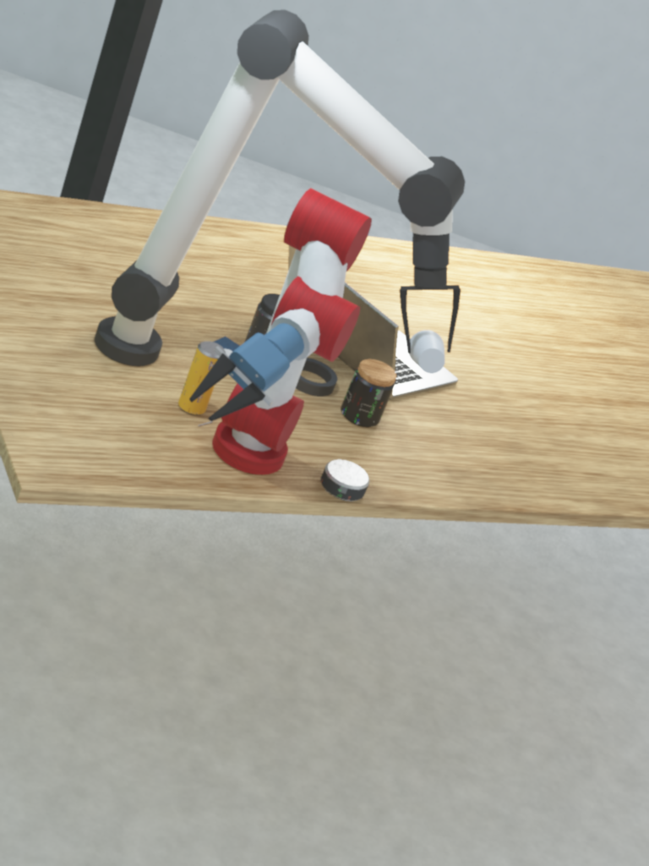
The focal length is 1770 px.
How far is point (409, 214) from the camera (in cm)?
306.1
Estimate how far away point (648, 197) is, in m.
6.315
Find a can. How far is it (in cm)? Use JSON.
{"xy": [345, 480], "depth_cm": 316.0}
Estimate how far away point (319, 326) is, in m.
2.848
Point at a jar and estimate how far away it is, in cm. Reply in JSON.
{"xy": [368, 393], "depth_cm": 335.9}
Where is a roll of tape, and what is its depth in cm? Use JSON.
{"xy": [317, 386], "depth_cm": 343.1}
